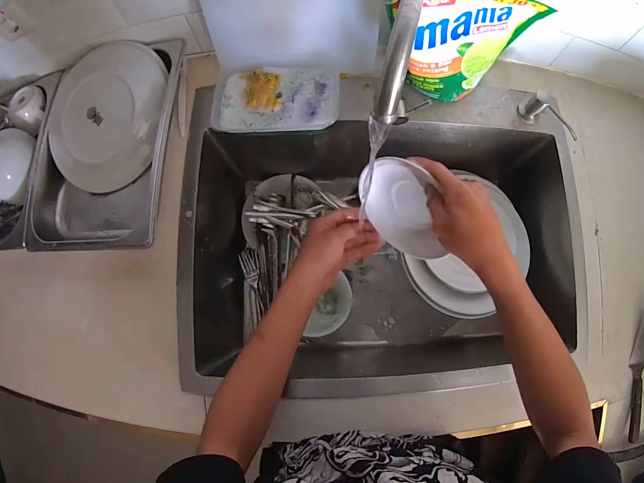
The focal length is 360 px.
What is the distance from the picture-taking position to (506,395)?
15.79 inches

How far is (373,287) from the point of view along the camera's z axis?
655 millimetres

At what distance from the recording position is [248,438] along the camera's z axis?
1.114ft

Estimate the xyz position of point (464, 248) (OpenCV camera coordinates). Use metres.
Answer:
(0.134, 0.006, 0.318)

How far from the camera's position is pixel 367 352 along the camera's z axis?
63.7cm

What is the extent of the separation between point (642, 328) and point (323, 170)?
2.170 feet

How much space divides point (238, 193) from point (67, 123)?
0.36 m

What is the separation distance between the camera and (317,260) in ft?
1.41

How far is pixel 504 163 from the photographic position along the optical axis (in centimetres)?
63.9

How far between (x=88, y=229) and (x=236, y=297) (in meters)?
0.31

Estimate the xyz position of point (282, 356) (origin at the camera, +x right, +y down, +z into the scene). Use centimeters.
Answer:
(-4.7, 13.0, 39.1)

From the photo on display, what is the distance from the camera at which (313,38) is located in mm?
429

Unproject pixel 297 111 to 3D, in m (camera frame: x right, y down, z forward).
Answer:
(-0.036, -0.178, 0.467)

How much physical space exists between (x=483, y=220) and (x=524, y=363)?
152 millimetres

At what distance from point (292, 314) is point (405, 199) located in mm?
192

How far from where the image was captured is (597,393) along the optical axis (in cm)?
40.6

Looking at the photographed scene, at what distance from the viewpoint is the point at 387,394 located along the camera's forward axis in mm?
465
